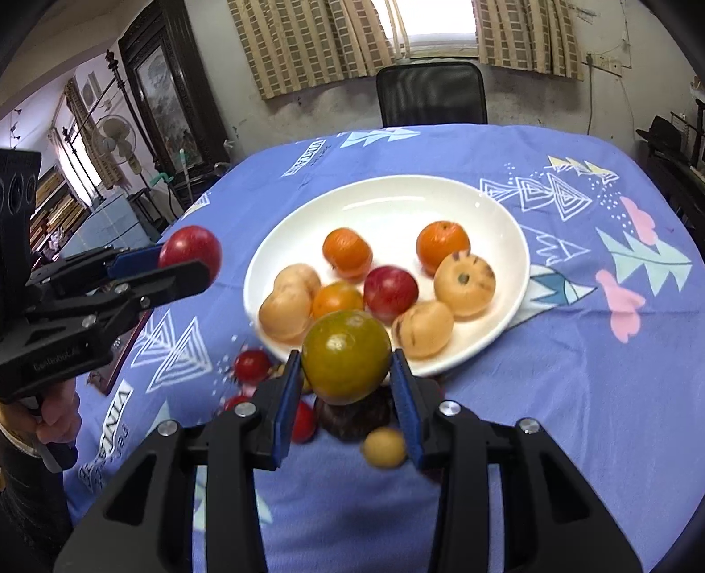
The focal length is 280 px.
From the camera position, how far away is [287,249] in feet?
0.964

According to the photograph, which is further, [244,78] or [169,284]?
[244,78]

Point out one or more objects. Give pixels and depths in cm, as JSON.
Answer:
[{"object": "yellow-green fruit", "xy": [346, 356], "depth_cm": 10.2}]

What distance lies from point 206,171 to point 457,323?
65.95 inches

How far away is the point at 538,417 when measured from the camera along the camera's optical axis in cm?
13.0

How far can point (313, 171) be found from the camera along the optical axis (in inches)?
17.82

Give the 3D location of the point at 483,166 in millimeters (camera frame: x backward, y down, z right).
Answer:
(-353, -183, 199)

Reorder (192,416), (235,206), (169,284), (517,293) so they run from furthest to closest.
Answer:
(235,206) → (192,416) → (517,293) → (169,284)

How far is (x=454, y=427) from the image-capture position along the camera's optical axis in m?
0.068

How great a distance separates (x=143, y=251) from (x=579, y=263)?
35.6 centimetres

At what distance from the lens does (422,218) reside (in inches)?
11.21

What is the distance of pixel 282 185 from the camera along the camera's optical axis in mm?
451

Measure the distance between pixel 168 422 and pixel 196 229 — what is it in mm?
108

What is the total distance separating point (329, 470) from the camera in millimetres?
148

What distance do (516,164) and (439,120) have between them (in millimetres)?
736

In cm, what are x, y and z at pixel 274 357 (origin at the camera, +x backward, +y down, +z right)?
(-22.1, 6.0, -6.6)

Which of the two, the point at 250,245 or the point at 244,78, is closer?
the point at 250,245

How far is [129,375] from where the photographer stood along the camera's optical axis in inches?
9.25
